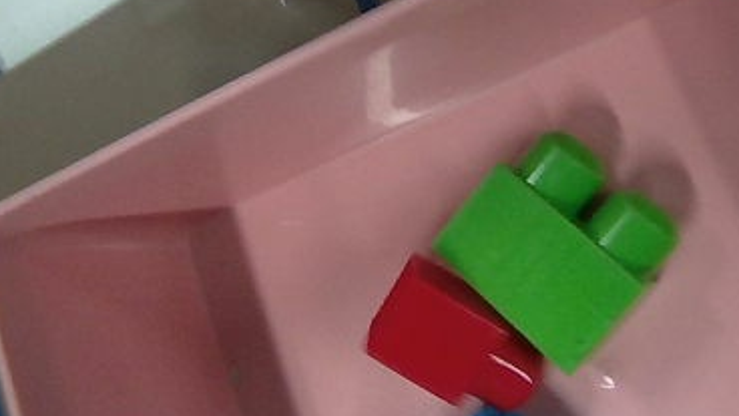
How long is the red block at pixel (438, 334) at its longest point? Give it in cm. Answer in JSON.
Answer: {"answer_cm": 5.8}
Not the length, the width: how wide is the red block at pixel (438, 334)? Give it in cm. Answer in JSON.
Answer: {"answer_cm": 3.6}
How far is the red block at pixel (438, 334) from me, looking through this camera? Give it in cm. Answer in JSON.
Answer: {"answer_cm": 31.5}
